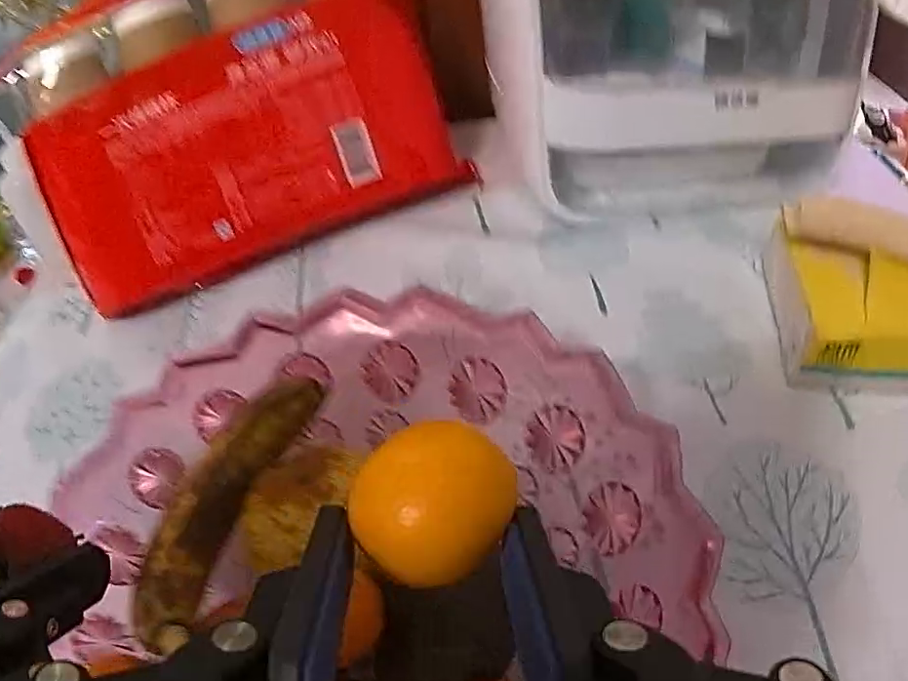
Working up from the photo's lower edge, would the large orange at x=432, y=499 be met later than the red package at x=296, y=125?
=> no
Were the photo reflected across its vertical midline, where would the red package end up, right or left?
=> right
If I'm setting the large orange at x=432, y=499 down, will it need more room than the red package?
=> no
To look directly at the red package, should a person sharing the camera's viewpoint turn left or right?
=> left
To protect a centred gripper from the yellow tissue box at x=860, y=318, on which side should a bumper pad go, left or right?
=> right
